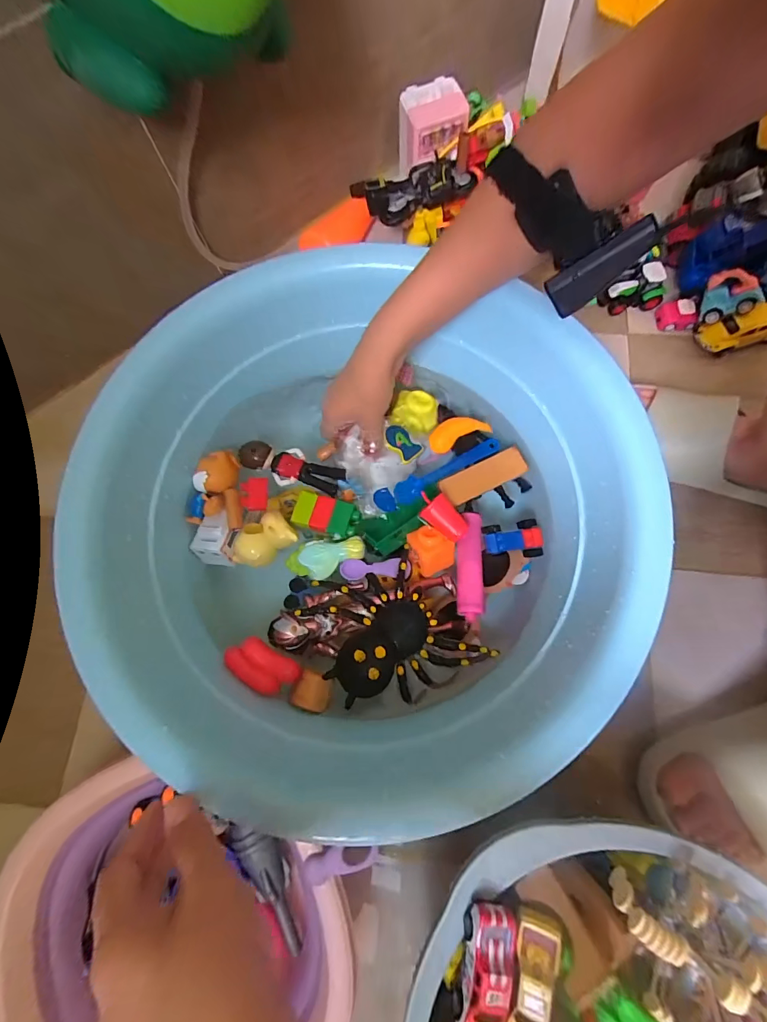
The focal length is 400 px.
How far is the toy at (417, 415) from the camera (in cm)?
42.5
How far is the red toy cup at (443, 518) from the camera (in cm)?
38.5
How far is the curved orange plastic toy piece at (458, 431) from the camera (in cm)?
41.3
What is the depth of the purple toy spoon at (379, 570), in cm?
38.7
